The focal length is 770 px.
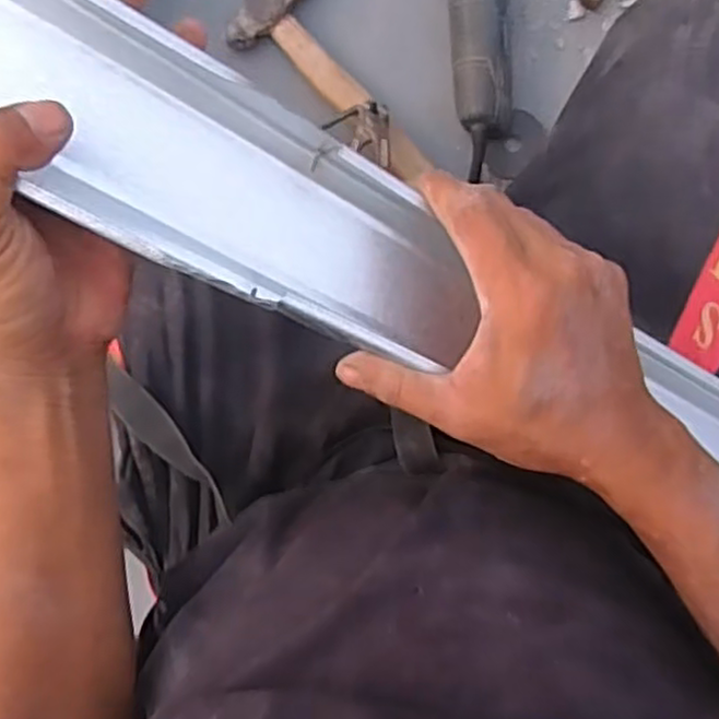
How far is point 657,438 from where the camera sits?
337 millimetres

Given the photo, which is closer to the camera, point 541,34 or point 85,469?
point 85,469

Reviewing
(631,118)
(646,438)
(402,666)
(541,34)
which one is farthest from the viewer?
(541,34)

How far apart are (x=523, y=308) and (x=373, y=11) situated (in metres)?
0.55

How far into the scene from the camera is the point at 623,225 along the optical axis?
1.547 ft

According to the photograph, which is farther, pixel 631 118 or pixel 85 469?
pixel 631 118

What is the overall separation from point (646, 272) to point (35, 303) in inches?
13.29

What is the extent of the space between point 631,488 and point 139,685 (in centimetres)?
26.0

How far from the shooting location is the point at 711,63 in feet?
1.60

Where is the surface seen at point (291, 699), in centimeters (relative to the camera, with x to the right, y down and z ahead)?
(-2.3, 12.2, 26.5)

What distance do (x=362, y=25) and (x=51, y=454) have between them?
23.01 inches

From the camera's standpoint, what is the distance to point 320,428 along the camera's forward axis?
0.48m

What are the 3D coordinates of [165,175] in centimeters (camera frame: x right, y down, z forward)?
(-8.2, -7.7, 34.0)

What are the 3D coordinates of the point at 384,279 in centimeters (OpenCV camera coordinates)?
(1.3, -3.7, 37.7)

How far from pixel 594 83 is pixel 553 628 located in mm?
377

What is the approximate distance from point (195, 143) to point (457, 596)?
222 mm

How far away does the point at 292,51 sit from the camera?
746mm

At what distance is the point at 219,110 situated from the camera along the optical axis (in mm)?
339

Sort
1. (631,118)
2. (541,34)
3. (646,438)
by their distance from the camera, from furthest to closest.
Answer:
(541,34) → (631,118) → (646,438)

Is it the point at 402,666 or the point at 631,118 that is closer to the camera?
the point at 402,666

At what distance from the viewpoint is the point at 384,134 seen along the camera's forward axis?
696 mm

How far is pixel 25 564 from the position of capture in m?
0.33

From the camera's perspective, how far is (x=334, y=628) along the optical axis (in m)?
0.31
